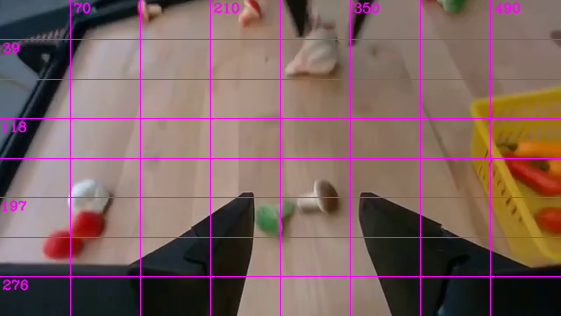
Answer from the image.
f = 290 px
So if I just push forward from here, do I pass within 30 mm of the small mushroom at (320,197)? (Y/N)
N.
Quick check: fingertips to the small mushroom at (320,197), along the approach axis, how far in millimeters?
Looking down the gripper's axis, the fingertips are behind the small mushroom at (320,197) by 108 mm.
